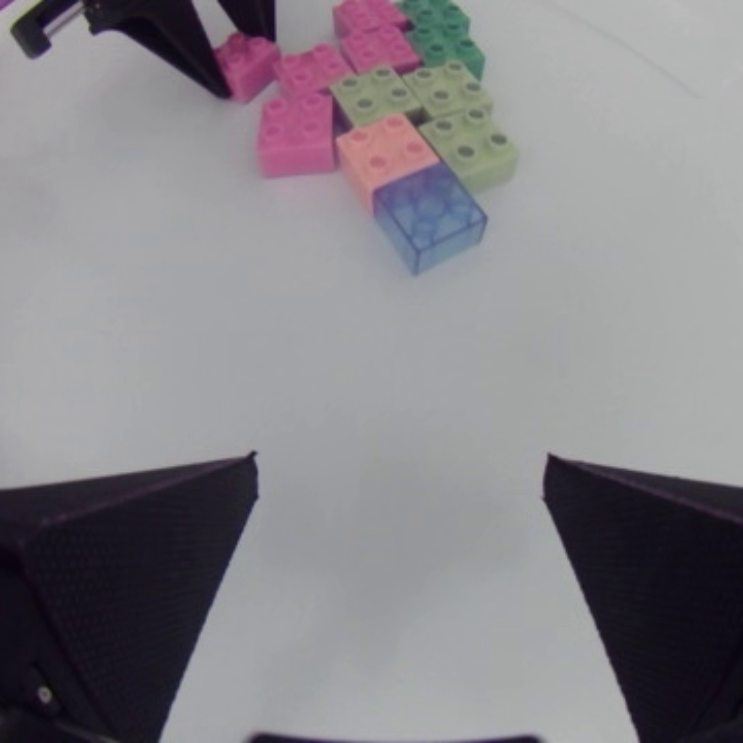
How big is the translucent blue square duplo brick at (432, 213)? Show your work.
Real span ≈ 3.4 cm
Edge pixels: (389, 235), (470, 195)
Apparent span = √((470 − 389)² + (235 − 195)²) = 90 px
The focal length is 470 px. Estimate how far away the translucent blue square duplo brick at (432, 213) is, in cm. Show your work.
Depth = focal length × real span ÷ apparent span = 470 × 3.4 ÷ 90 = 17.8 cm
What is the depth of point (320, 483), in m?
0.156
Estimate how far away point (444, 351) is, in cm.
17.1
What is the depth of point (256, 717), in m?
0.128
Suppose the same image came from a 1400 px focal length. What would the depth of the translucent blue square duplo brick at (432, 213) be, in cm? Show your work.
Depth = focal length × real span ÷ apparent span = 1400 × 3.4 ÷ 90 = 52.9 cm
